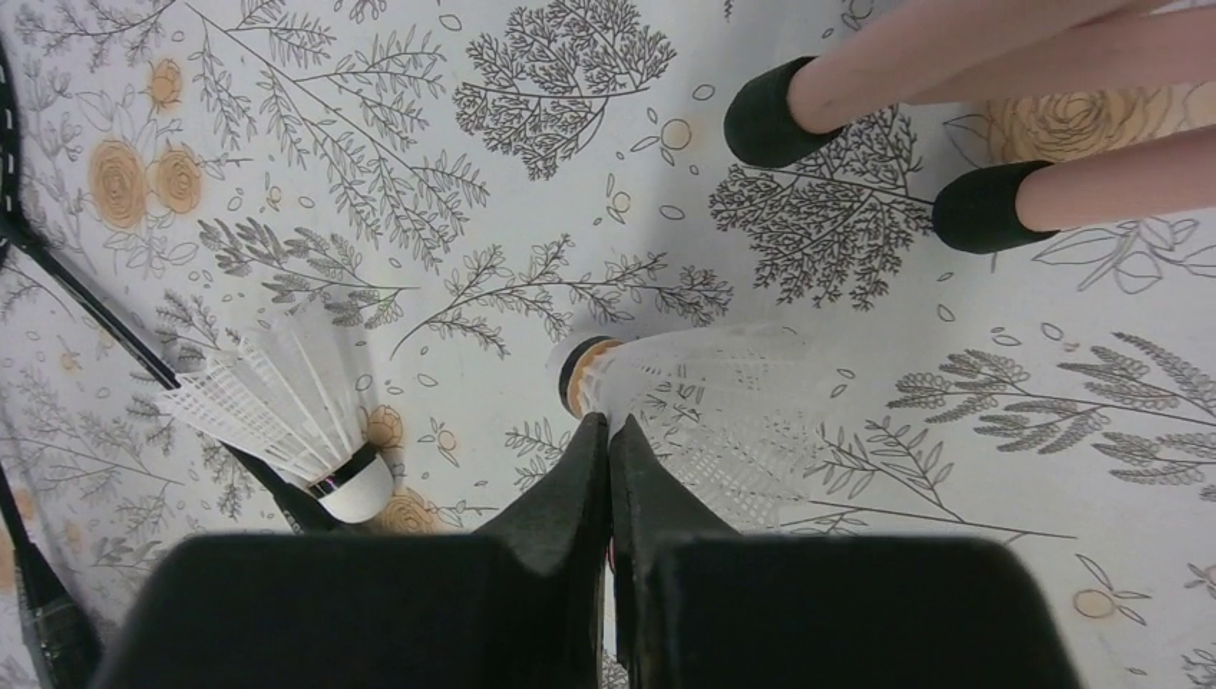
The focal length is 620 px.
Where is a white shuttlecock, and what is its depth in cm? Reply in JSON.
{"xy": [267, 398], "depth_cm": 20.4}
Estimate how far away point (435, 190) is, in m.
0.216
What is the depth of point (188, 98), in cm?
25.4
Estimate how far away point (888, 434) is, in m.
0.175
